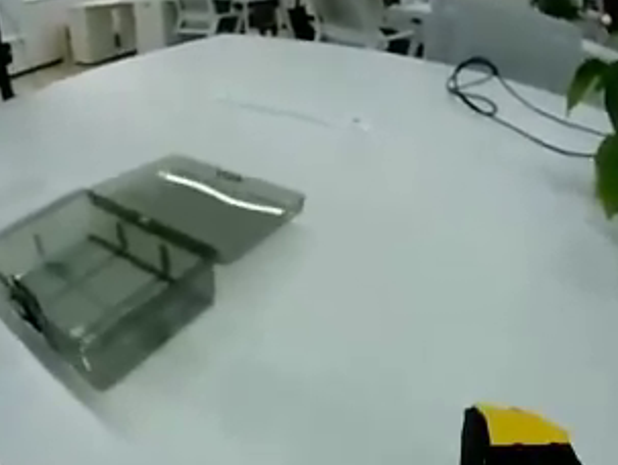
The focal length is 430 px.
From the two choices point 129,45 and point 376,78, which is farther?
point 129,45

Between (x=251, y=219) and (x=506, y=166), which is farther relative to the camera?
(x=506, y=166)

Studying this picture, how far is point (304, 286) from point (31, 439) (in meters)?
0.224

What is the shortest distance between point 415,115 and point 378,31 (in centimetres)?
174.1

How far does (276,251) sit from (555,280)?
26.1cm

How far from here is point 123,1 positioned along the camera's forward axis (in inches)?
140.73

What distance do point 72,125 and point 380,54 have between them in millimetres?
842

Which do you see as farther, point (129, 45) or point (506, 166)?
point (129, 45)

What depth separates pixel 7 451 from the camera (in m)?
0.184

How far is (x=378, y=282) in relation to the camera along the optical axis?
0.343 metres

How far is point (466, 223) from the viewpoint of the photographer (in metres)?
0.423

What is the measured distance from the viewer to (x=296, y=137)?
0.582 m

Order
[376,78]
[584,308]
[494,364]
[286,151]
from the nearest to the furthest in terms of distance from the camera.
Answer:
1. [494,364]
2. [584,308]
3. [286,151]
4. [376,78]

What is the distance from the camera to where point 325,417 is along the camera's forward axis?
0.239 meters

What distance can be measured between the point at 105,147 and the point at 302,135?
275 millimetres

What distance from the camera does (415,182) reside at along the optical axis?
0.489 m

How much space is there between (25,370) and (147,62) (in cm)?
95.1

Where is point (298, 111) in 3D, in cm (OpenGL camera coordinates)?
(-1.2, 19.3, -67.4)

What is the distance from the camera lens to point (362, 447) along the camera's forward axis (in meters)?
0.222

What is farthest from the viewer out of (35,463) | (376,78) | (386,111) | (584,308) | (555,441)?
(376,78)

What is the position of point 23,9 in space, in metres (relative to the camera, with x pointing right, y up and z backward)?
(-3.020, 2.514, -3.530)

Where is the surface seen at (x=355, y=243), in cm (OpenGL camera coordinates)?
(4.2, -1.0, -38.3)

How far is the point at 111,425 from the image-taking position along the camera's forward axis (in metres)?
0.216
